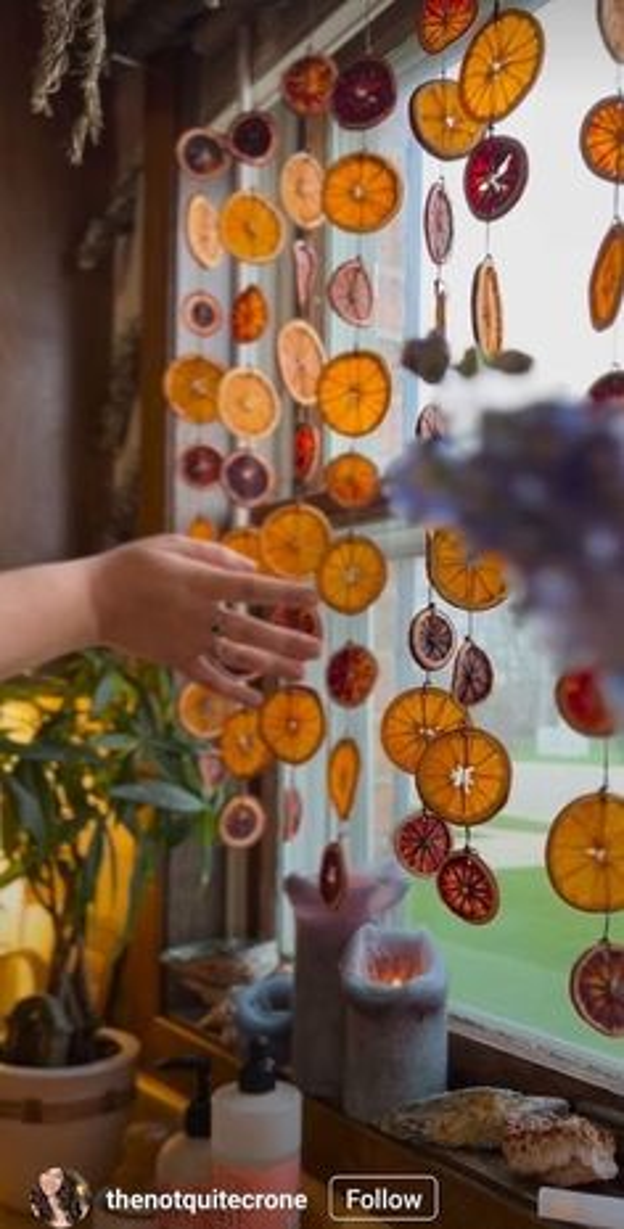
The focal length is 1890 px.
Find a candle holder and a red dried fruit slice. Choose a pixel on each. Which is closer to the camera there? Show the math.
Candle holder: at (326, 971), depth ~ 138.9 cm
Red dried fruit slice: at (495, 178), depth ~ 117.4 cm
Comparison: 117.4 < 138.9
Answer: red dried fruit slice
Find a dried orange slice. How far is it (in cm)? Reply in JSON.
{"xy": [501, 64], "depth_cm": 116.7}
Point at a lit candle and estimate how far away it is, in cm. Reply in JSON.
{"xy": [392, 1021], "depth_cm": 130.9}
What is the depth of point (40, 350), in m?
1.765
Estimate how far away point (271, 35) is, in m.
1.571
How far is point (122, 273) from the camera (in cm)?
181.5
